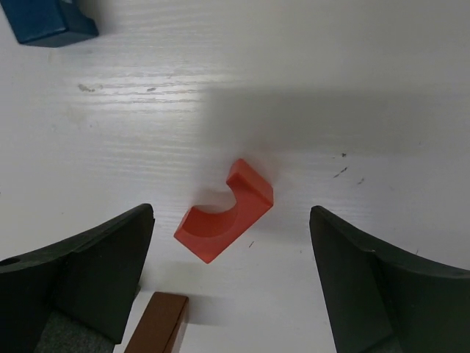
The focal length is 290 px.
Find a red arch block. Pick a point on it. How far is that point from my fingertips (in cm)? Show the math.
Where the fingertips would meet: at (230, 211), depth ≈ 14.9 cm
Red arch block: at (206, 233), depth ≈ 18.0 cm
Ahead = object depth - fingertip depth = 18.0 - 14.9 = 3.1 cm
Right of the fingertips ≈ -1.6 cm
Down from the fingertips ≈ 1.8 cm
Distance = √(ahead² + right² + down²) = √(3.1² + (-1.6)² + 1.8²) = 3.9 cm
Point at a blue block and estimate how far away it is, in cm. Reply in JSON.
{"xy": [51, 23], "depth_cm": 14.1}
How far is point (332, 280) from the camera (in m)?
0.112
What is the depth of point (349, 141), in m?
0.178
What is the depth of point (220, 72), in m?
0.170
